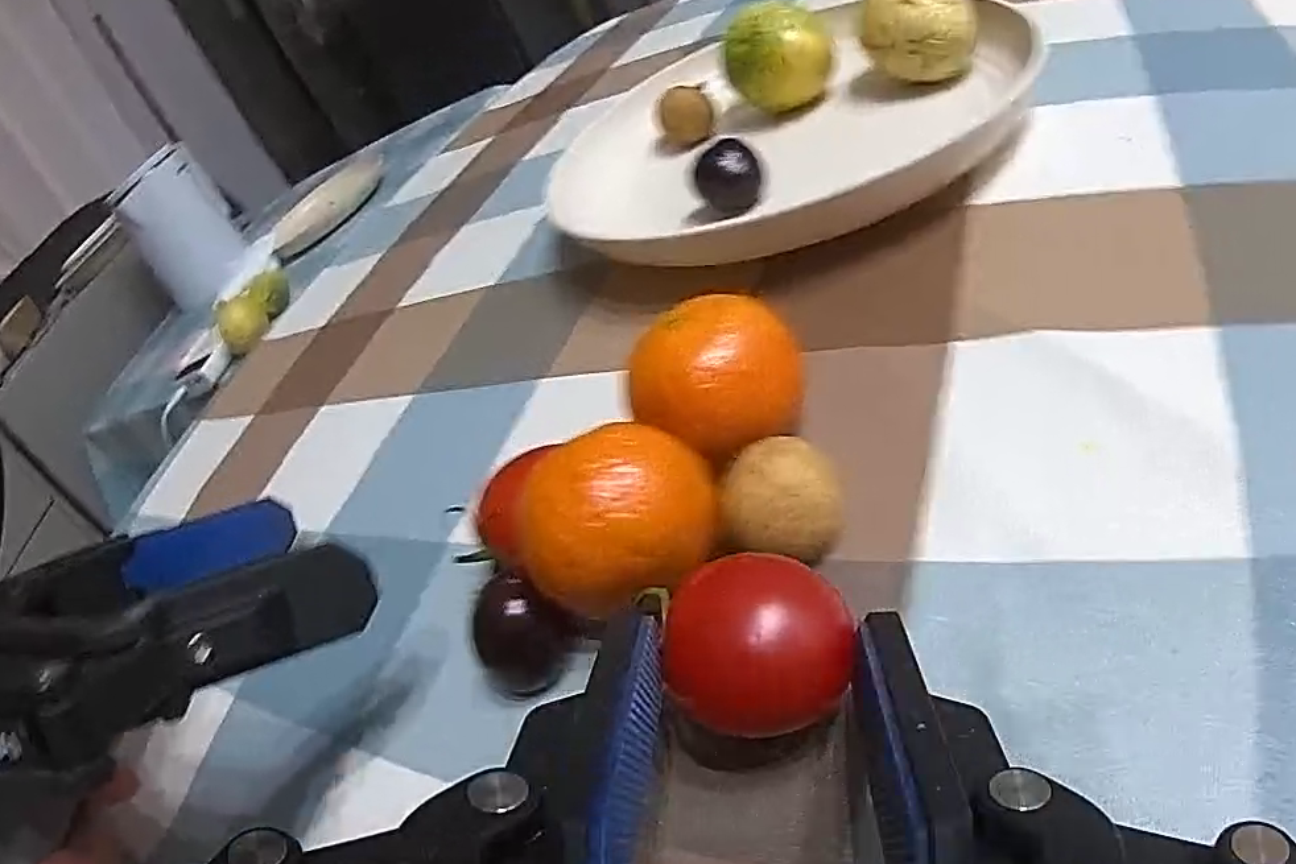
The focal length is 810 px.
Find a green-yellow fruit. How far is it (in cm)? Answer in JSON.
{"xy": [777, 49], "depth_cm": 30.1}
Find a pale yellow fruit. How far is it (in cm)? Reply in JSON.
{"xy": [784, 484], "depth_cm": 16.0}
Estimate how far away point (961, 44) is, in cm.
28.2
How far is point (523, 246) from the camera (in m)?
0.346
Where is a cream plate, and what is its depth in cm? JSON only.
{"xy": [646, 186], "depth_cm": 32.7}
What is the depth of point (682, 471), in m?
0.158
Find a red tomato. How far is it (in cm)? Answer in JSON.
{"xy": [755, 633], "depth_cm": 12.3}
